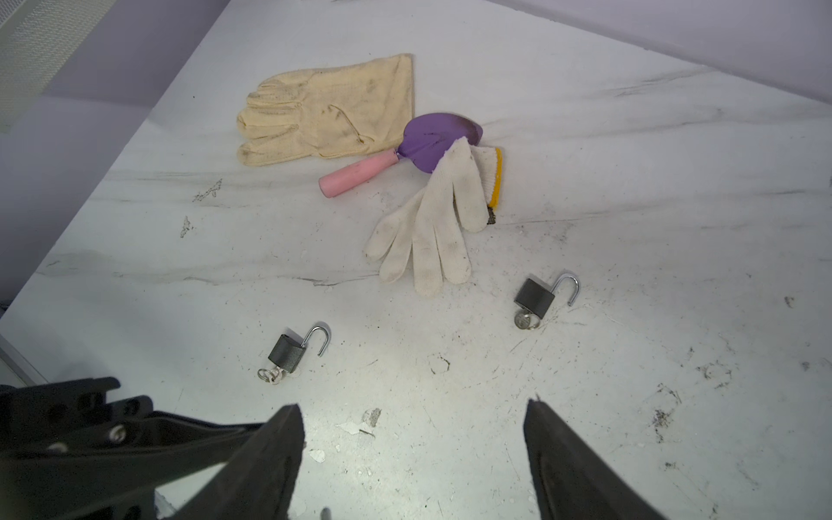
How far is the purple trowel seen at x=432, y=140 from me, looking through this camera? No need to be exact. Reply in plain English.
In this image, the depth of the purple trowel seen at x=432, y=140 is roughly 347 mm.

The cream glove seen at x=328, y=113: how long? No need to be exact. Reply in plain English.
Based on the photo, the length of the cream glove seen at x=328, y=113 is estimated at 247 mm.

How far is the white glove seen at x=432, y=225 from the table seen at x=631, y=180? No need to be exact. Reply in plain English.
The estimated distance from the table seen at x=631, y=180 to the white glove seen at x=432, y=225 is 231 mm.

